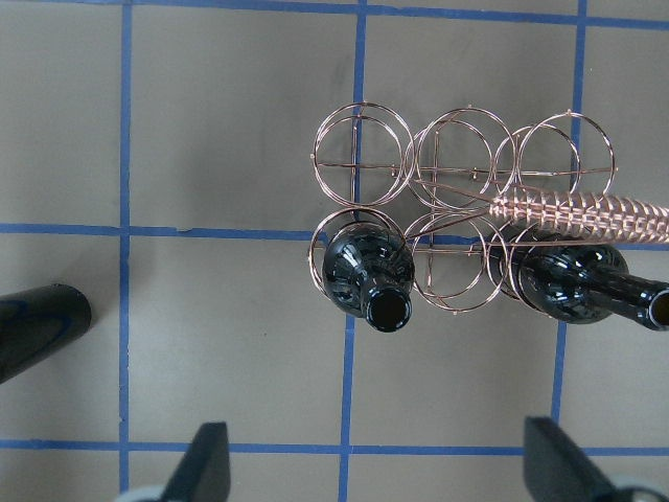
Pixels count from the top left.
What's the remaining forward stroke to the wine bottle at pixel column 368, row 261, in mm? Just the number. 194
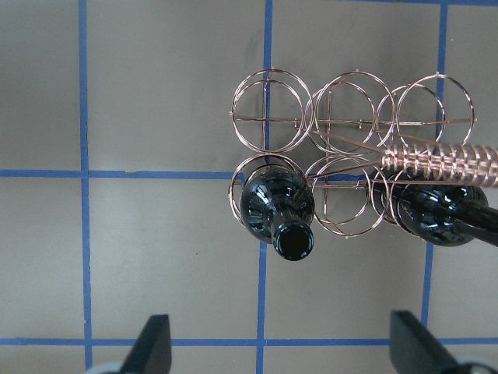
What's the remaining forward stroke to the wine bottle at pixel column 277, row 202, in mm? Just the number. 161
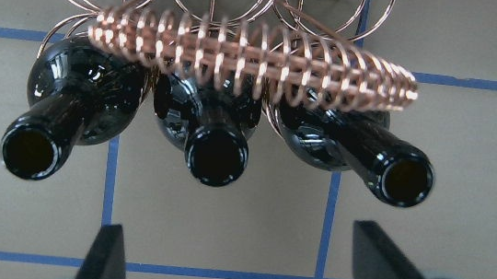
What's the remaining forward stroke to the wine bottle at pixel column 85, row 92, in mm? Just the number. 89
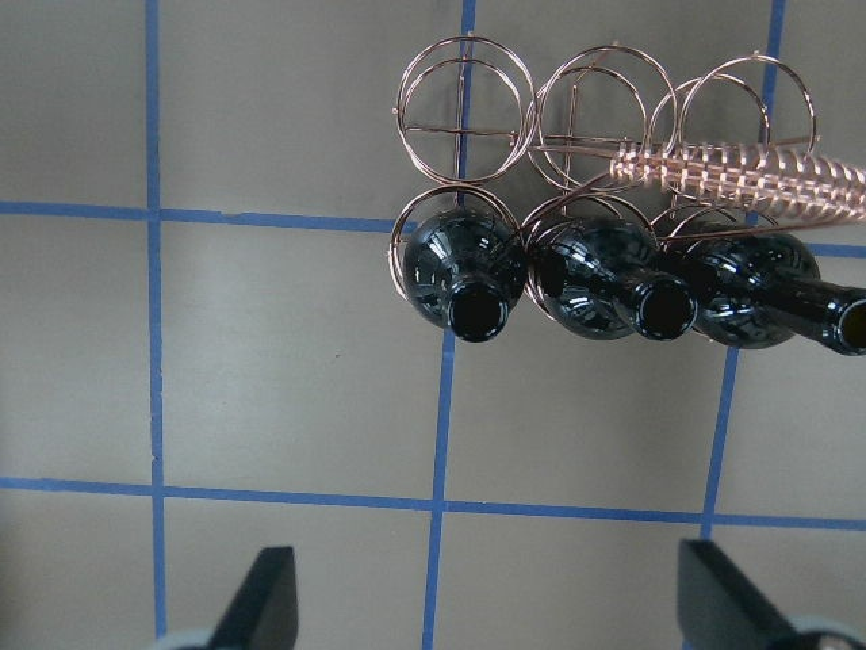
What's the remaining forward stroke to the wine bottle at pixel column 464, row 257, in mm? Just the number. 181
